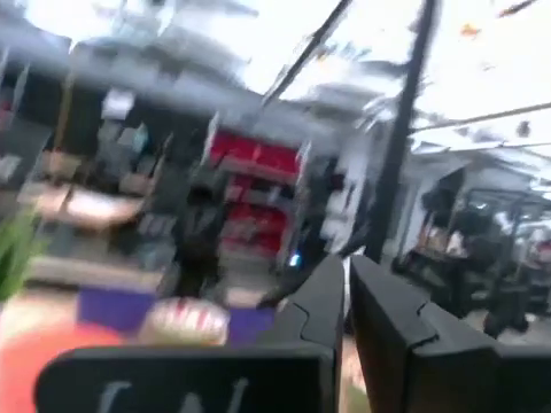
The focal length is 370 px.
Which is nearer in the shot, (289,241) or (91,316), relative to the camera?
(91,316)

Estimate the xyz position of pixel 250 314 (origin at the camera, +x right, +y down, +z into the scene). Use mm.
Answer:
(-45, 204, 704)

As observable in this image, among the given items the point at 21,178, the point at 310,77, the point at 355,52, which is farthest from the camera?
the point at 310,77

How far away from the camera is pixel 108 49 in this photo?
382.8 centimetres

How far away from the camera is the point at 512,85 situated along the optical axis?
3347 mm

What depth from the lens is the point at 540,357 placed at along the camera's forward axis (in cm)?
3.2

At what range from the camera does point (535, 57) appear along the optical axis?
3.066m

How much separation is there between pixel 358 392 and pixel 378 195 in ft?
1.407

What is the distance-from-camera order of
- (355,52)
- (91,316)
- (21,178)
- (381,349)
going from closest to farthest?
(381,349) → (91,316) → (21,178) → (355,52)

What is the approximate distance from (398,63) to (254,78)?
1.489 metres

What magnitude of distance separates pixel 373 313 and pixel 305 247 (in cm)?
377.4

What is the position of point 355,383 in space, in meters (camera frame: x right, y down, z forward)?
(0.111, 0.247, 0.505)

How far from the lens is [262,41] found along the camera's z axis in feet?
12.199

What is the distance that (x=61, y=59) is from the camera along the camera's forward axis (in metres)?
3.759

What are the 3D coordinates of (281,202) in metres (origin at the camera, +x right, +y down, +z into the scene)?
(0.076, -0.040, 3.969)

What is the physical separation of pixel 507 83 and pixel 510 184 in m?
1.156

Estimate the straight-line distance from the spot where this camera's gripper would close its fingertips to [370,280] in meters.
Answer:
0.024

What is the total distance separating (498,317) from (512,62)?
341.0cm

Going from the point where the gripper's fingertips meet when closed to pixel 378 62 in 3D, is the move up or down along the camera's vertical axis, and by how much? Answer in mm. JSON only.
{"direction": "up", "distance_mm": 1440}

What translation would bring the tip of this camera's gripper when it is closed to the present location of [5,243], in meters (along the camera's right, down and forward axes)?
(-0.349, 0.026, 0.378)

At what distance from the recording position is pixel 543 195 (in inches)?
150.86

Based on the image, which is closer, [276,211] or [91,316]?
[91,316]

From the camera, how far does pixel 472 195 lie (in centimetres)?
393.0

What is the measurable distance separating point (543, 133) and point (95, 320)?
443.4 centimetres

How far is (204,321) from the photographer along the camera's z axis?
0.641m

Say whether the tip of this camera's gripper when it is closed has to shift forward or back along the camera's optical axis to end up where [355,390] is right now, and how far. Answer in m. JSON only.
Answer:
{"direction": "forward", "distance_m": 0.395}

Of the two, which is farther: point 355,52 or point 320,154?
point 320,154
